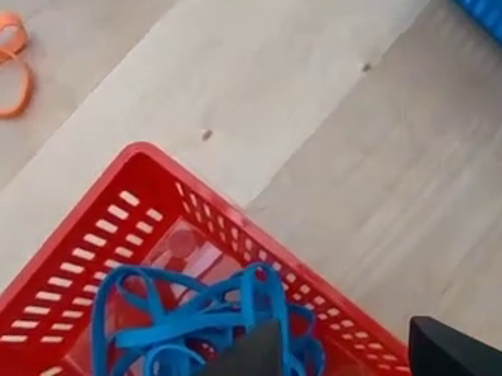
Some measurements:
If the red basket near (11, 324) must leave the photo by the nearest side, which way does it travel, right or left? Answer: left
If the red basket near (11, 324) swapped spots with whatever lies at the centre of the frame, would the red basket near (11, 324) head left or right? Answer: right
